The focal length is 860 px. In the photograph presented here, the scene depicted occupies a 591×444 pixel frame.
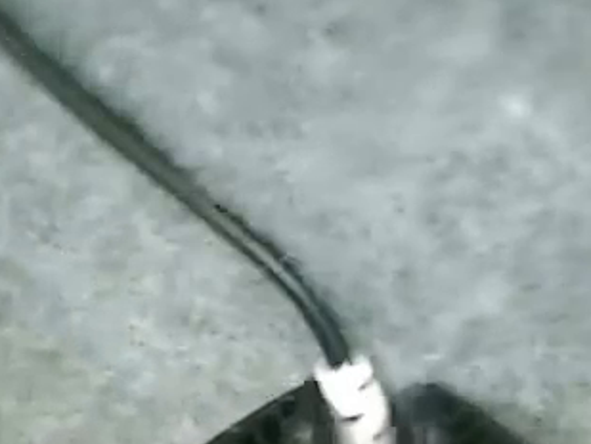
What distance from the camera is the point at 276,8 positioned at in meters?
0.096

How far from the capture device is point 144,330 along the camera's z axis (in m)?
0.123

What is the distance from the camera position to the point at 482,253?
10.1 cm

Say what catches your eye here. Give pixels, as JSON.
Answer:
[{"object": "black cable", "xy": [71, 102]}]

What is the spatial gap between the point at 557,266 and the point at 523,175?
0.041 ft

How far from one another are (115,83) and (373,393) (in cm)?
5.0

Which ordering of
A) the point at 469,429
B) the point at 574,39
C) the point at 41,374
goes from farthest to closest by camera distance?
the point at 41,374 > the point at 469,429 > the point at 574,39

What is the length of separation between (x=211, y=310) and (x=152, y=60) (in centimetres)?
3.4

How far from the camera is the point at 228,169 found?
107 millimetres

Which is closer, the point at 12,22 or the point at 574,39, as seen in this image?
the point at 574,39

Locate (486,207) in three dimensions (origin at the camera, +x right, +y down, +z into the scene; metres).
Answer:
(0.022, -0.002, 0.099)

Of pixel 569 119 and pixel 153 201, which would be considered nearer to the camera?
pixel 569 119

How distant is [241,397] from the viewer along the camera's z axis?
0.405 feet

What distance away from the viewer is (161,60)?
104mm

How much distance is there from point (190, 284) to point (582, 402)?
2.11 inches

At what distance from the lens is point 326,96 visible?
3.91 inches

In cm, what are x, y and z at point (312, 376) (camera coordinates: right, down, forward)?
(0.2, 2.1, 11.8)

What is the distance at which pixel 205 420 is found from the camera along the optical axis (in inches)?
5.03
